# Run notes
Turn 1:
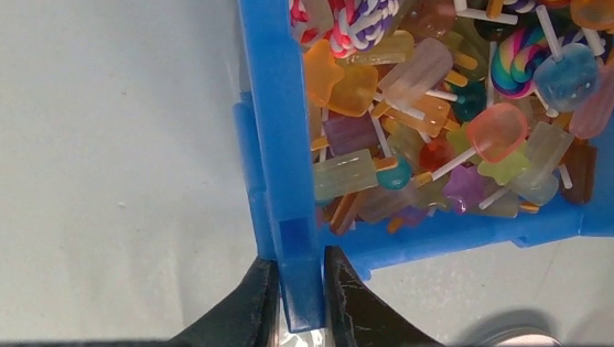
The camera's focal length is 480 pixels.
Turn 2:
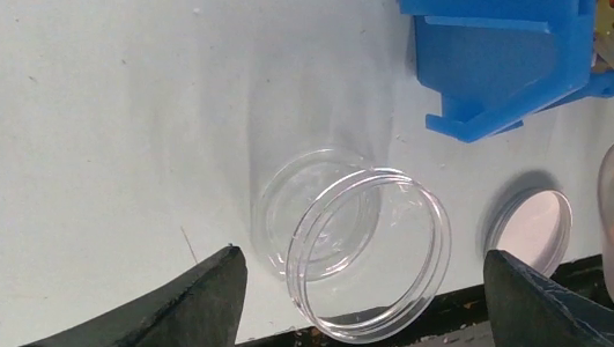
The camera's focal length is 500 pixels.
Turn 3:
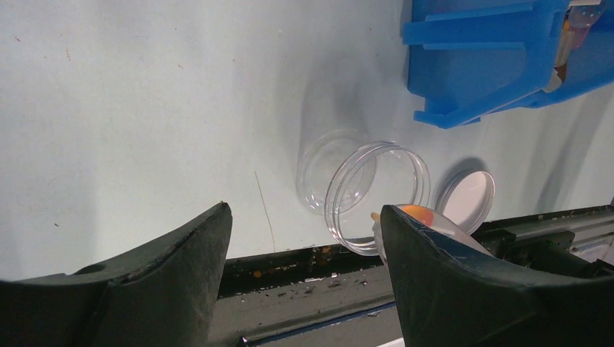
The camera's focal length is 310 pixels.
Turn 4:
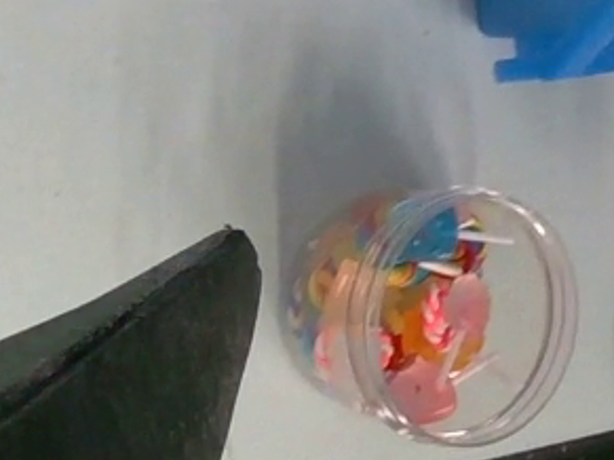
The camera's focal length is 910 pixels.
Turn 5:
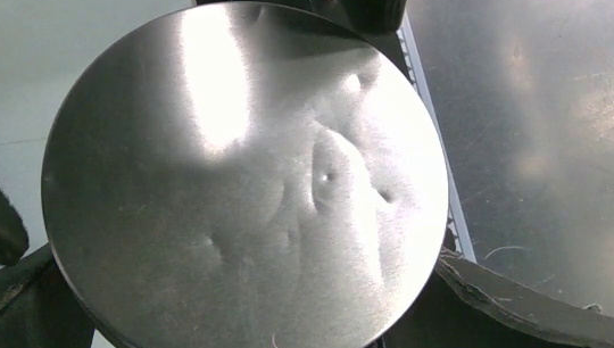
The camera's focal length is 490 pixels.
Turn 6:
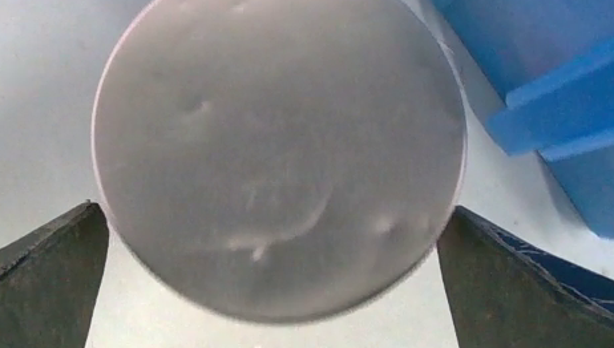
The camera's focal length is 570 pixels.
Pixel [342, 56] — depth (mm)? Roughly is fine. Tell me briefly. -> Roughly 126 millimetres from the viewpoint.
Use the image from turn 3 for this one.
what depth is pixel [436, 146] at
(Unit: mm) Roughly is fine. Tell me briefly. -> 312 millimetres, roughly.
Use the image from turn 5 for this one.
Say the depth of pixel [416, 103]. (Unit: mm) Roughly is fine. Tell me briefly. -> Roughly 107 millimetres.
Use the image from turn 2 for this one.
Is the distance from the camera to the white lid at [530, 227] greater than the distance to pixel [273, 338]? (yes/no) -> Yes.
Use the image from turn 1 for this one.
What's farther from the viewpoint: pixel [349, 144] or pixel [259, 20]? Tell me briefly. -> Pixel [349, 144] lies farther out.
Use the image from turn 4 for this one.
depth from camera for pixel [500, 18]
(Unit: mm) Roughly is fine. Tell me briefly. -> Somewhere near 339 millimetres.
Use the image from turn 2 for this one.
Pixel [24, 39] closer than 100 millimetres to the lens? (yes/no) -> No.
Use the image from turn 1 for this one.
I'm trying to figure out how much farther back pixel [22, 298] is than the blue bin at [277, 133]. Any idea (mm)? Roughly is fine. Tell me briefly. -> The gap is 124 millimetres.
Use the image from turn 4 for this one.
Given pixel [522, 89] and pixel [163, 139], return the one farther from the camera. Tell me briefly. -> Farther: pixel [522, 89]
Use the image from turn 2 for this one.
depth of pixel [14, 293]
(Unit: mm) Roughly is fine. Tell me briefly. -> I'd say 222 millimetres.
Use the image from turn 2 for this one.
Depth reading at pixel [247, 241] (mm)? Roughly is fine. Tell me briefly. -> It's 263 millimetres away.
